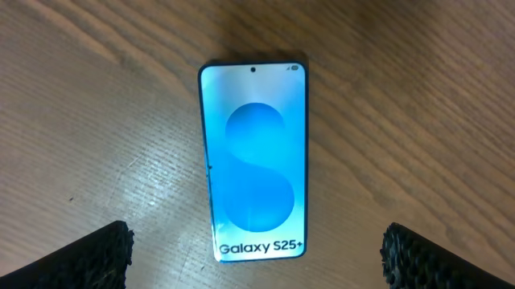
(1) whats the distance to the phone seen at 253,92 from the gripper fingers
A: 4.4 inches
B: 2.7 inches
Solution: A
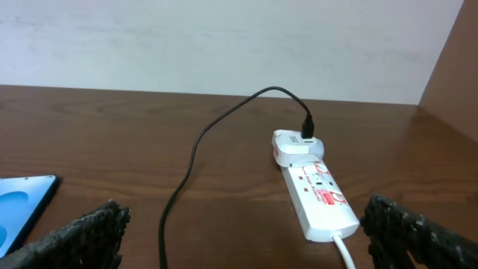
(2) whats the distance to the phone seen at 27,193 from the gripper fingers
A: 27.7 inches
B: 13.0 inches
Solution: B
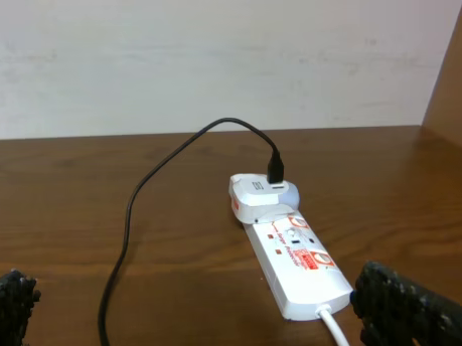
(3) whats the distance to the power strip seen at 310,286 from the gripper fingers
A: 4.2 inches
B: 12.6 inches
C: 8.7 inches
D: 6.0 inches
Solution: C
